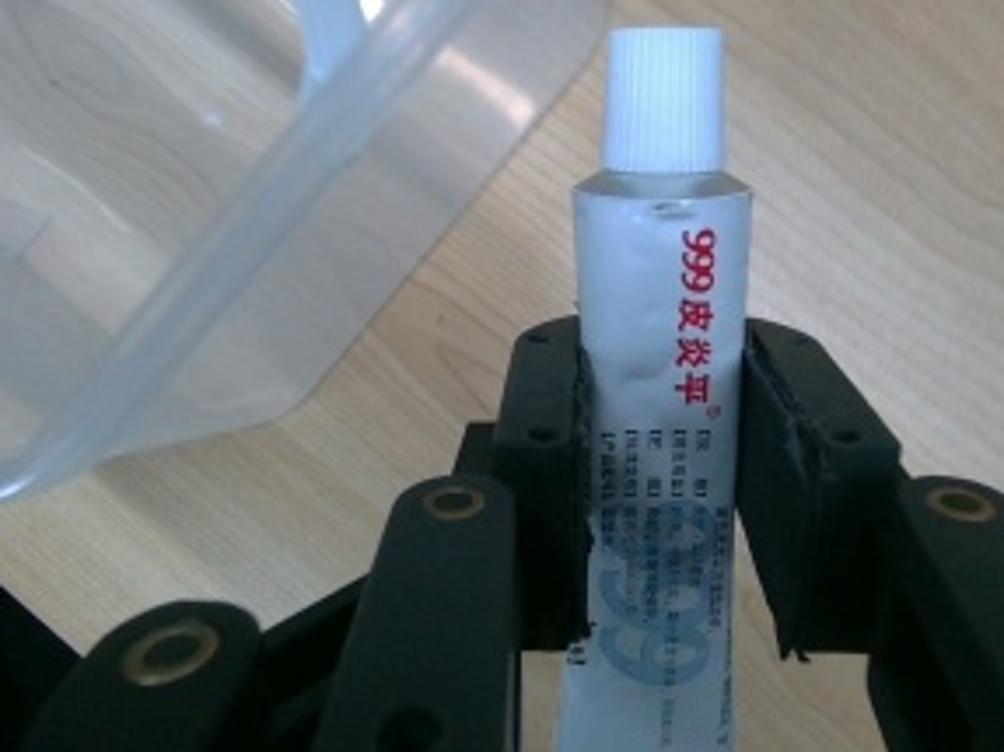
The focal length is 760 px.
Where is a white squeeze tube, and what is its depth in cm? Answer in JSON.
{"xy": [659, 208], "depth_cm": 8.9}
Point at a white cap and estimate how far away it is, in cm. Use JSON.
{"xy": [662, 71], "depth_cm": 9.1}
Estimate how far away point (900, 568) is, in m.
0.071
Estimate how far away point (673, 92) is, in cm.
9.1
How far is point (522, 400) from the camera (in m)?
0.085
